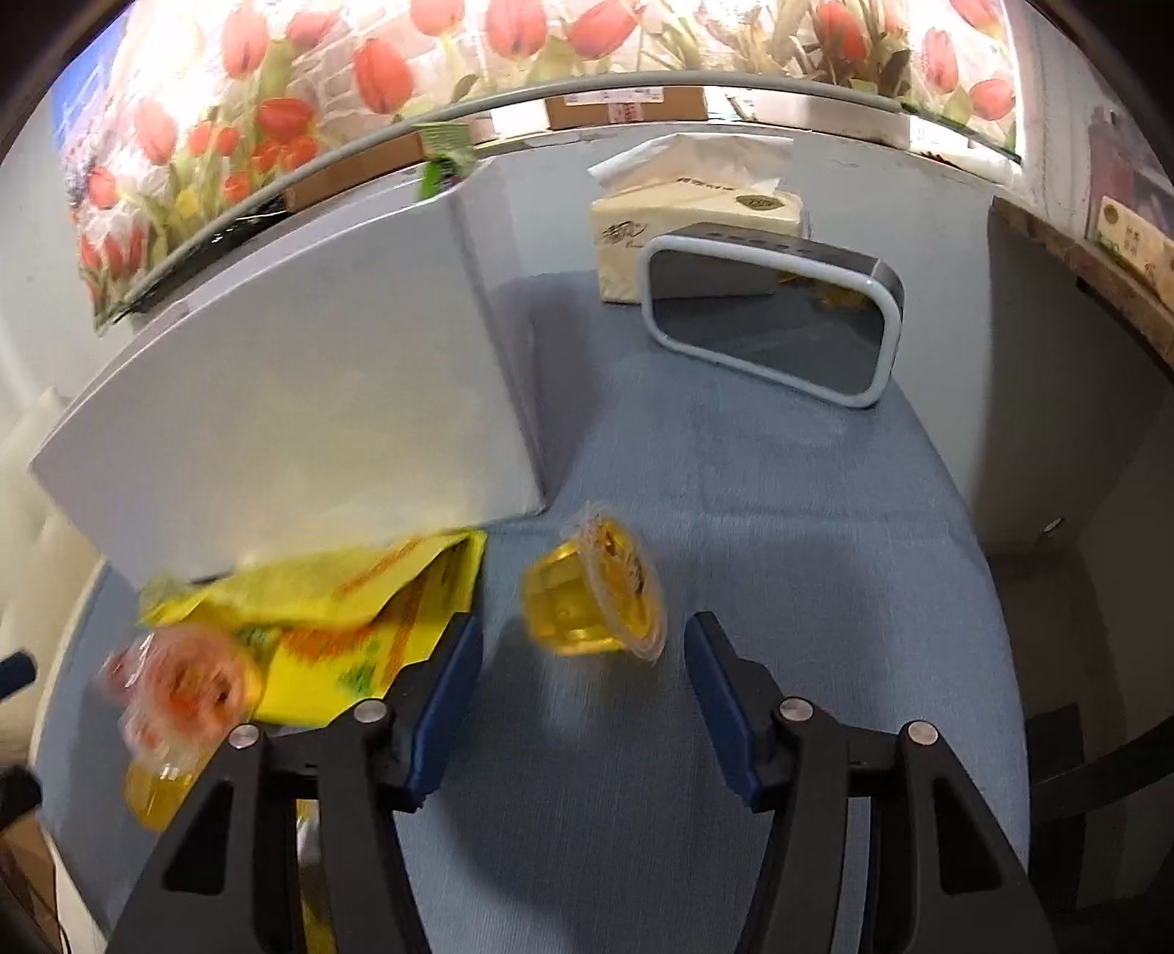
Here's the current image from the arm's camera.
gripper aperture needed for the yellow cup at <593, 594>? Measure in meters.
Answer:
0.038
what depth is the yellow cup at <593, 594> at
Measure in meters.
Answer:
0.109
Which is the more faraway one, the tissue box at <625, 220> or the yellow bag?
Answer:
tissue box
